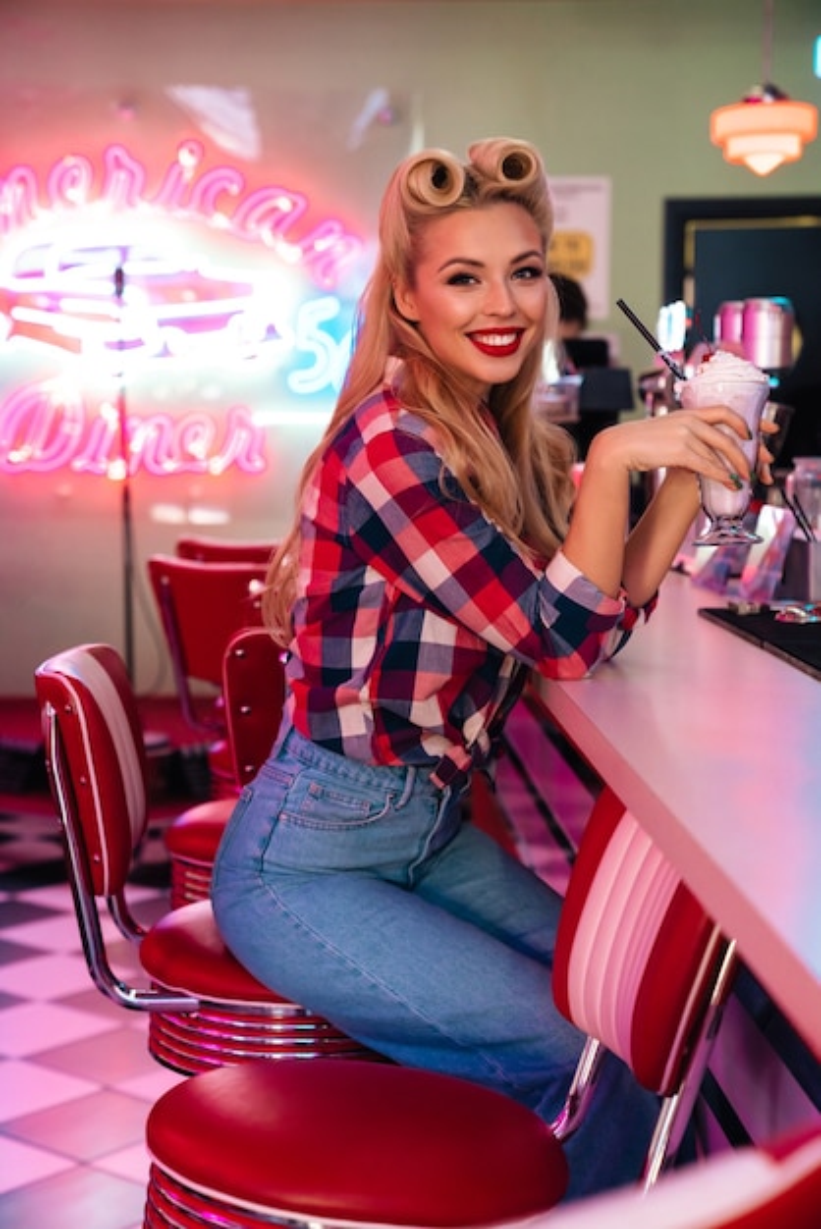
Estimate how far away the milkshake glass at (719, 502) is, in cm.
191.7
